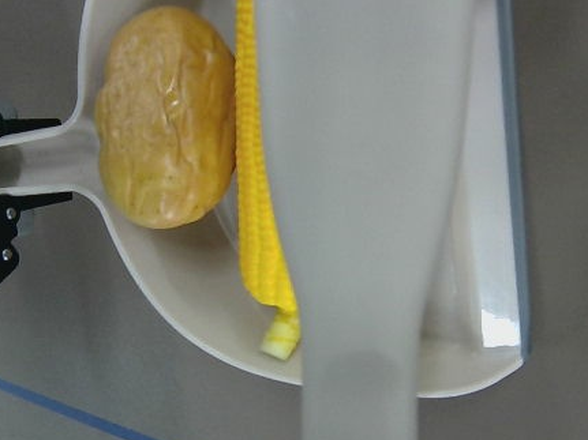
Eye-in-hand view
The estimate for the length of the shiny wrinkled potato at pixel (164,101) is 9 centimetres.
